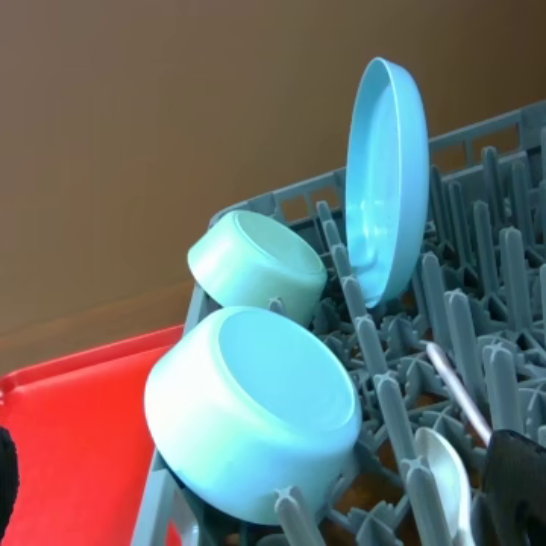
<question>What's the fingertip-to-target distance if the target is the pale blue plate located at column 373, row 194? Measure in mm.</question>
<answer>379 millimetres.</answer>
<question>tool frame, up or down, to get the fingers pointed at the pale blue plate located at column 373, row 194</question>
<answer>Down.</answer>
